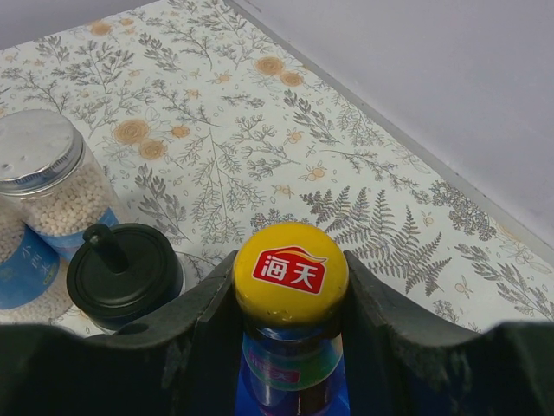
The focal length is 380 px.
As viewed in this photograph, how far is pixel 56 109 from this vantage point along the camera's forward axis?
1.497 feet

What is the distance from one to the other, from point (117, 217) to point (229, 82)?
0.888 feet

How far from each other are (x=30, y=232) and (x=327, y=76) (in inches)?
15.22

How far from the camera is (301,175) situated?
40.3 centimetres

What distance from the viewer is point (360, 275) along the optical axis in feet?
0.360

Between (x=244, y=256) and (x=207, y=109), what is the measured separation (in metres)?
0.383

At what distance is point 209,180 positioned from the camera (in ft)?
1.303

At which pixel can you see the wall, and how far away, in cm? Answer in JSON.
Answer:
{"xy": [487, 87], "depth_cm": 33.9}

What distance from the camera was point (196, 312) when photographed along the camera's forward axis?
0.282ft

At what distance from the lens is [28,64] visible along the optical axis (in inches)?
19.82

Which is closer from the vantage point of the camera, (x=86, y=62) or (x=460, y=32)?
(x=460, y=32)

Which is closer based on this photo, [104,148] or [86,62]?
[104,148]

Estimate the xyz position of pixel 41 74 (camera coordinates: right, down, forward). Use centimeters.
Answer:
(-30.2, -17.0, 49.2)

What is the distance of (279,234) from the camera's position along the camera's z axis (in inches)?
4.29

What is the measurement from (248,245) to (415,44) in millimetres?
357

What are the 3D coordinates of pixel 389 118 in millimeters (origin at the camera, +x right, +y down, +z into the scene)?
(140, -111, 458)

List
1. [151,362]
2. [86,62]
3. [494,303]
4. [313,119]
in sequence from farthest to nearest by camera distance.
[86,62], [313,119], [494,303], [151,362]

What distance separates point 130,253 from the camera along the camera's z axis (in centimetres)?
22.5
